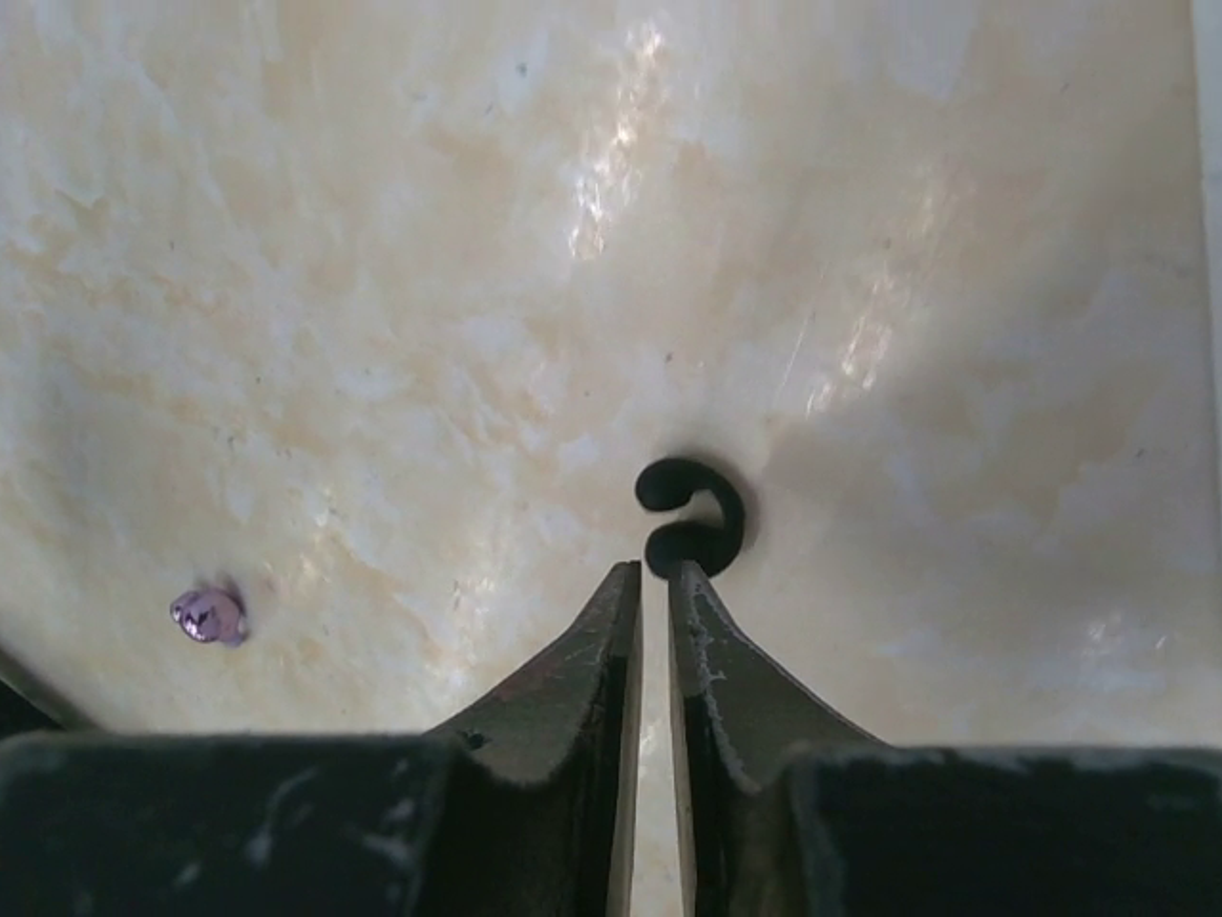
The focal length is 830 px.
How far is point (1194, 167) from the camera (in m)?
0.121
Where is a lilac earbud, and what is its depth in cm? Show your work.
Position in the image: (209, 612)
Edges: (187, 593), (237, 643)
Size in the image = √((237 - 187)² + (643 - 593)²) = 71 px
Actual size ≈ 2.4 cm
Depth = focal length × actual size / size in the image = 830 × 2.4 / 71 = 28.1 cm
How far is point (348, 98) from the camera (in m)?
0.194
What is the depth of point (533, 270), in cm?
18.4
